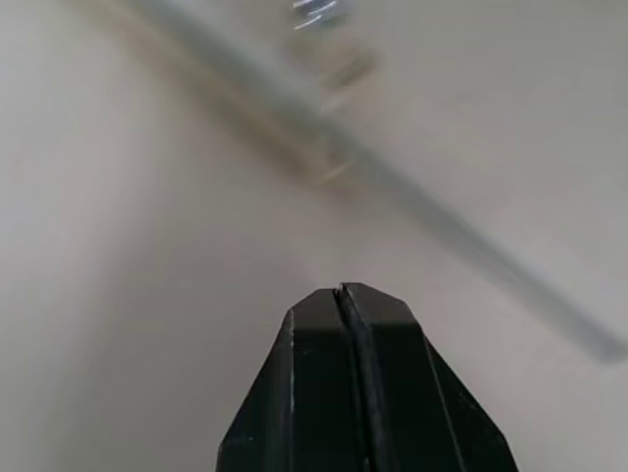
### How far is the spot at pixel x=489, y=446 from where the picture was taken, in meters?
0.062

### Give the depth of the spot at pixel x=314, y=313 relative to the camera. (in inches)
3.1

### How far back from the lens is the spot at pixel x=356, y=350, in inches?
2.8

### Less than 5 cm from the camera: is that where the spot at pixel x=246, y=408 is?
No

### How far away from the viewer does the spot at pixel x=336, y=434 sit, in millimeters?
60

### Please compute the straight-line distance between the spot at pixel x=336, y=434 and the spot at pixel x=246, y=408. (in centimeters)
1.2

